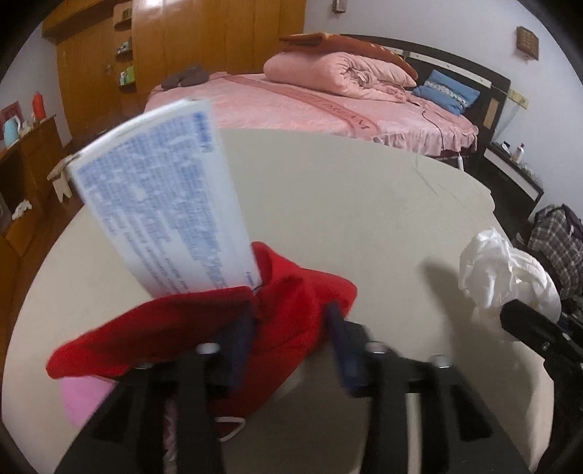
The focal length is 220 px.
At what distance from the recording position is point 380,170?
0.793 ft

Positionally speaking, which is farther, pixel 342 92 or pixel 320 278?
pixel 342 92

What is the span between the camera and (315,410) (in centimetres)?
9.2

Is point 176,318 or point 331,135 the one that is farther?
point 331,135

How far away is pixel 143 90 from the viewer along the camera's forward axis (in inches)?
68.95

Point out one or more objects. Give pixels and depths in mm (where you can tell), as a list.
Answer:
- plaid bag (554, 241)
- beige table cover (346, 204): 196 mm
- red bag (292, 292): 109 mm

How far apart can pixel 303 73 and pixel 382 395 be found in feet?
3.795

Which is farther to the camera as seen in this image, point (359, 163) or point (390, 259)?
point (359, 163)

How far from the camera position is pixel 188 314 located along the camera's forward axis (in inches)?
3.84

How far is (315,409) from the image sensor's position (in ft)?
0.302

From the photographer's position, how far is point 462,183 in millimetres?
263

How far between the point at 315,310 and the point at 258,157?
19.6cm

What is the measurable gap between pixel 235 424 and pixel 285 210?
6.21 inches

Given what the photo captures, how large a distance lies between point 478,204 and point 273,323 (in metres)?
0.324

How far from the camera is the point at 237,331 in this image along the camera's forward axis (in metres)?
0.084

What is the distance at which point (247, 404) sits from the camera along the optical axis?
0.086 meters

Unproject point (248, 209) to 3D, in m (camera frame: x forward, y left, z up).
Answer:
(0.183, 0.036, 0.032)

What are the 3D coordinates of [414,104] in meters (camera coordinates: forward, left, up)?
(1.045, -0.787, 0.924)
